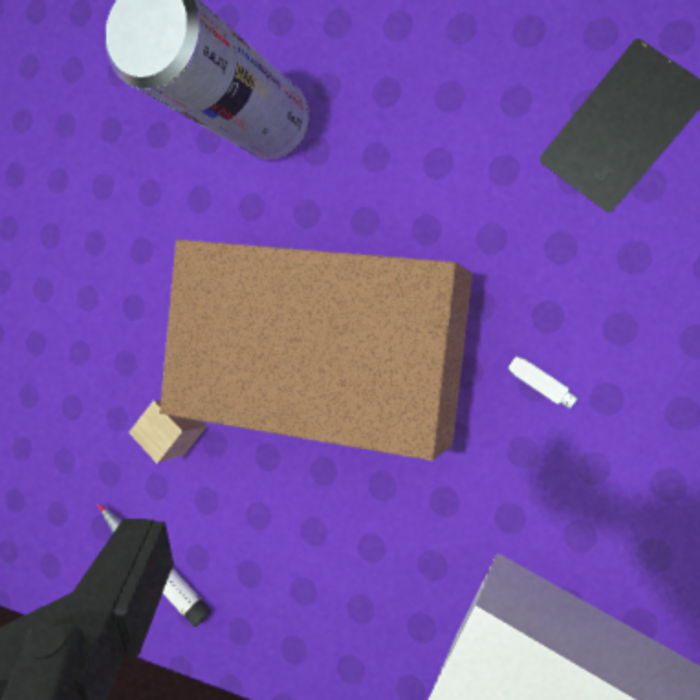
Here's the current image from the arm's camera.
- Tell me how to nudge the arm so it's aiming right at the marker.
- 157 millimetres left; 275 millimetres down.
- Tell me how to nudge the arm so it's aiming right at the card.
- 127 millimetres right; 18 millimetres up.
- Tell me how to nudge the arm so it's aiming right at the can.
- 98 millimetres left; 49 millimetres up.
- Which direction and how far sideways to align the fingertips with the block at column 165, row 433?
- 157 millimetres left.
- The box at column 317, row 345, left or right of the fingertips, and how much?
- 49 millimetres left.
- Work out how far left or right the plug is from the claw.
- 82 millimetres right.
- The can — how far ahead of the fingertips along the approach axis?
- Around 262 millimetres.
- Depth reading at the marker?
- Around 444 millimetres.
